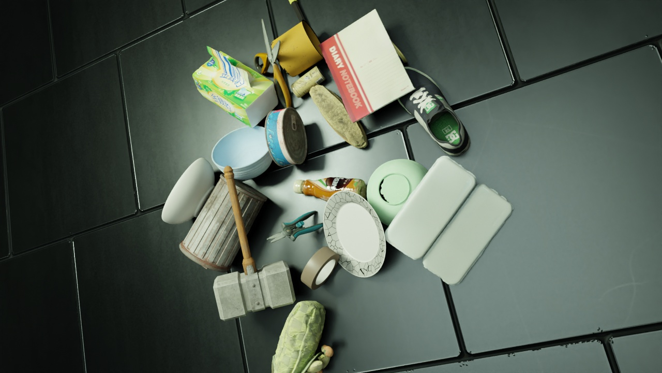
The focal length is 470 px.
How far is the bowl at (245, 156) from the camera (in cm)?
112.8
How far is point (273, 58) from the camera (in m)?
1.10
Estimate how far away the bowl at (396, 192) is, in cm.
99.6
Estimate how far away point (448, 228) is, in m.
0.92
